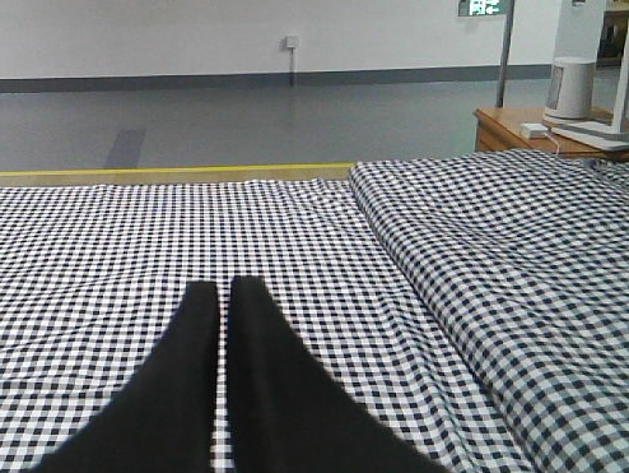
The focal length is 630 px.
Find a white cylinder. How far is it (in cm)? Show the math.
Location: (571, 83)
Opposite edges: (566, 118), (572, 57)
Apparent size = √((572 − 566)² + (118 − 57)²) = 61 px
True size ≈ 17.6 cm
Distance from the camera = focal length × true size / apparent size = 630 × 17.6 / 61 = 181.8 cm
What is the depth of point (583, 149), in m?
1.65
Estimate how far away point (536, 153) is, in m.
1.39
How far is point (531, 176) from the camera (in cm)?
124.6
